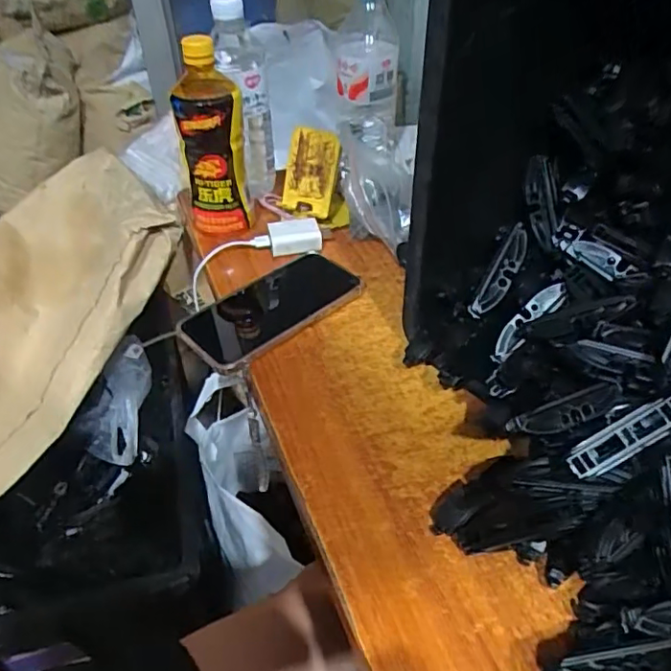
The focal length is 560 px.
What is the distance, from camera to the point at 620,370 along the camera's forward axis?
0.349 meters

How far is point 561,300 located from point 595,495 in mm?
146

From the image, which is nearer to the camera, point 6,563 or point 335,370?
point 335,370

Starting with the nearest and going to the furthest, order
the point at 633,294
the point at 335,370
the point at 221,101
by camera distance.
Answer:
1. the point at 633,294
2. the point at 335,370
3. the point at 221,101

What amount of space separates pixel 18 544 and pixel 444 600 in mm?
629

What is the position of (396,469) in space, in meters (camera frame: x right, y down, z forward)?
(0.043, 0.095, 0.398)

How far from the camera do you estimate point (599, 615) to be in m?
0.308

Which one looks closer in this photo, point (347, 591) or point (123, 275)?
point (347, 591)

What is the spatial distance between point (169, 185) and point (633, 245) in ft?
2.501

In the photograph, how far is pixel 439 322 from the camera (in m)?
0.450

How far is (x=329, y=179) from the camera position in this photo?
0.607 m

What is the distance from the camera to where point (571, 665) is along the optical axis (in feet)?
0.898

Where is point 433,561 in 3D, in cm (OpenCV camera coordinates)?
(6.1, 13.9, 34.8)

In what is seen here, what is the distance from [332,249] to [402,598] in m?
0.372

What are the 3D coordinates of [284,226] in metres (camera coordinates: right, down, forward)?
(-0.055, -0.117, 0.605)

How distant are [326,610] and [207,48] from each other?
20.04 inches

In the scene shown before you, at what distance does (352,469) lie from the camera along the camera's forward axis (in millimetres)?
398

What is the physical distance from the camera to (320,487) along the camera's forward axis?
1.271 feet

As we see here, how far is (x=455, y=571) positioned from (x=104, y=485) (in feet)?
1.937

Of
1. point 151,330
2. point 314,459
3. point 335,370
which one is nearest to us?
point 314,459

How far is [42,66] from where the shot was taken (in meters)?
1.141

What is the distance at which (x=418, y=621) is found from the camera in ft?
1.056
